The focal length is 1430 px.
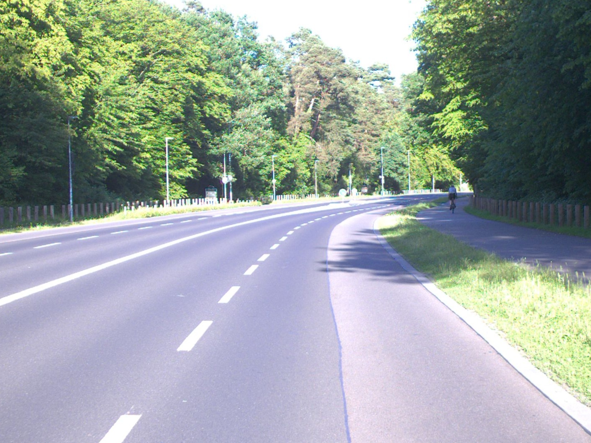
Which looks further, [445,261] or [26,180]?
[26,180]

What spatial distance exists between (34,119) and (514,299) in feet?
177

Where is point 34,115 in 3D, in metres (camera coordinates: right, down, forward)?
(-12.84, -5.19, 70.71)

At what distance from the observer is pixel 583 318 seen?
1525 cm

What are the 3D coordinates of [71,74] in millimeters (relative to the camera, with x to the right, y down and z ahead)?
(-10912, -7122, 69996)

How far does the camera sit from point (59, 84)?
72.1m

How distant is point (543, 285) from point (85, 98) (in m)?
53.5

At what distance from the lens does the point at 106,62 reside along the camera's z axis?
260 ft

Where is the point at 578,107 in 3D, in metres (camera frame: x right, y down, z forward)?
(9.55, -3.81, 48.16)

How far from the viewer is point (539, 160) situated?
202 feet

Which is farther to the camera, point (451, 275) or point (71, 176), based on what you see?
point (71, 176)

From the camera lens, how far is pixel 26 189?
6845 cm

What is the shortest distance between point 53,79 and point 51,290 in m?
53.0

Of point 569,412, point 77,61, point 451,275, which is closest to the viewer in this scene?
point 569,412

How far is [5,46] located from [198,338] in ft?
191

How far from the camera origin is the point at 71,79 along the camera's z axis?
70027 mm

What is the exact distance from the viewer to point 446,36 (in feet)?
182

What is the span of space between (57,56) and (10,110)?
3500mm

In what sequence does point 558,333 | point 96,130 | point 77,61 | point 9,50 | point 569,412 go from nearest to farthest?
point 569,412 < point 558,333 < point 9,50 < point 77,61 < point 96,130

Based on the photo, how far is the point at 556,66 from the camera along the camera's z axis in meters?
46.6

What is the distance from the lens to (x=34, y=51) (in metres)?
68.6

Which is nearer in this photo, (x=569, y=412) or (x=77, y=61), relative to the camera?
(x=569, y=412)

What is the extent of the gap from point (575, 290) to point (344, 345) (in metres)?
5.63
